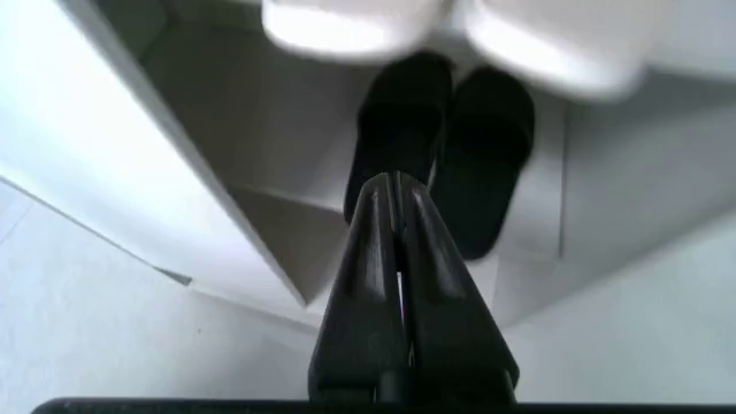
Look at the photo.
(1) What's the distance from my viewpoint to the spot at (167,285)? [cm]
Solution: 66.5 cm.
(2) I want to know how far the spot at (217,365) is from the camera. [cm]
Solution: 61.0 cm.
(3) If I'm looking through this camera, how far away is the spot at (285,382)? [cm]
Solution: 58.1 cm.
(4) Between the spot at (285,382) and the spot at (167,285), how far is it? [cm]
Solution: 27.7 cm.
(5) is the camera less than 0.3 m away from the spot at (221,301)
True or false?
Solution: False.
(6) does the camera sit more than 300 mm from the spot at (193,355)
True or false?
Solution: True.
